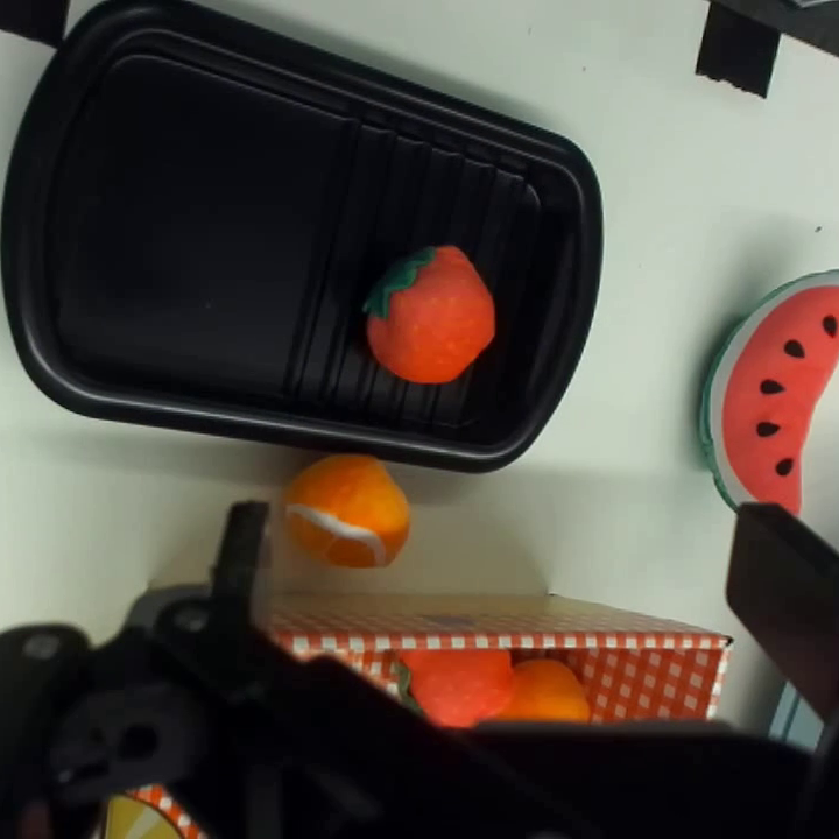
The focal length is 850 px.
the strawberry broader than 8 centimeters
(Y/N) N
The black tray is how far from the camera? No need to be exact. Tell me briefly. Approximately 34 centimeters.
